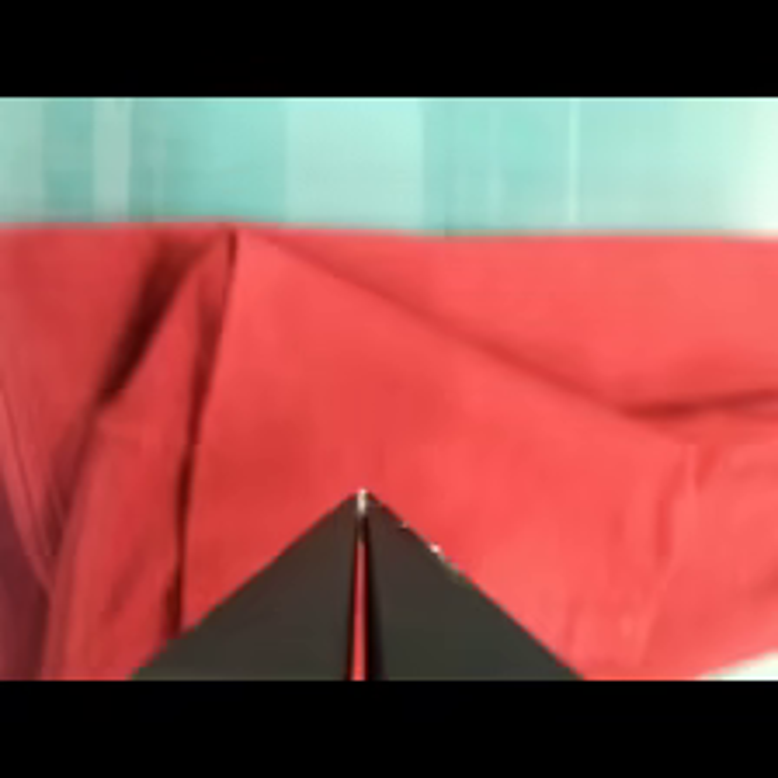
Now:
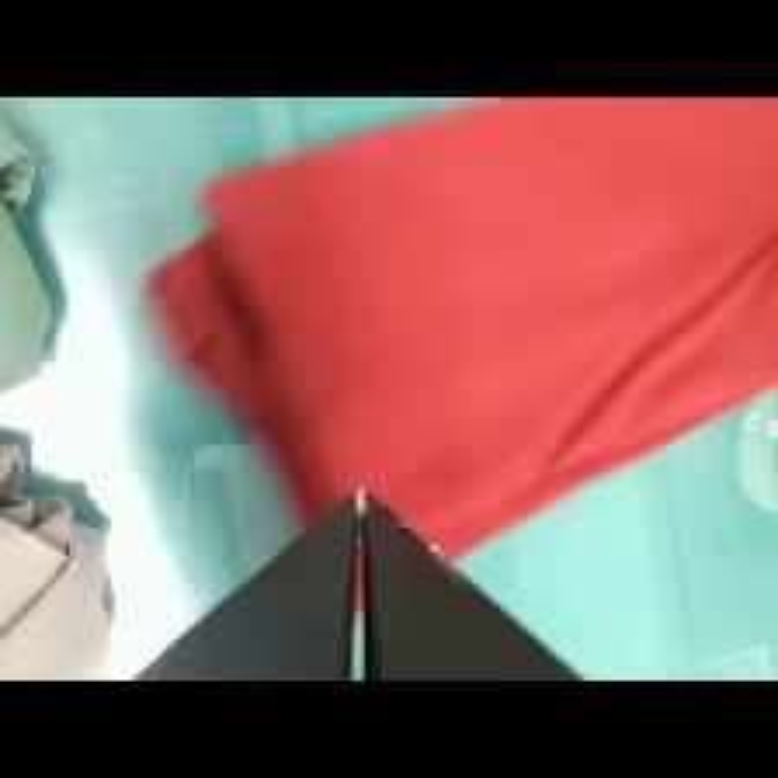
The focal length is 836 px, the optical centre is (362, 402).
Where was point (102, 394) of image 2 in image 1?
out of view
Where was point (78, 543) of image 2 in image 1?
out of view
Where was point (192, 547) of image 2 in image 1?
out of view
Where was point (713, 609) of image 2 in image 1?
out of view
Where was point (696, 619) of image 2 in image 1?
out of view
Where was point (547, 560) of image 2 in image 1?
out of view
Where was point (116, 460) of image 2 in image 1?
out of view
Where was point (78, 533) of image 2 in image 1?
out of view
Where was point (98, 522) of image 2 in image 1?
out of view
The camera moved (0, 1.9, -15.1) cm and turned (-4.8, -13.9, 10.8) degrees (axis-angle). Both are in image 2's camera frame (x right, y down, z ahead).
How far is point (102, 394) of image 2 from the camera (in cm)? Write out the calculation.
In image 1: out of view, so can't triangulate
Depth ≈ 36.0 cm
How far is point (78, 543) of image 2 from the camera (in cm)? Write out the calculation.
In image 1: out of view, so can't triangulate
Depth ≈ 32.1 cm
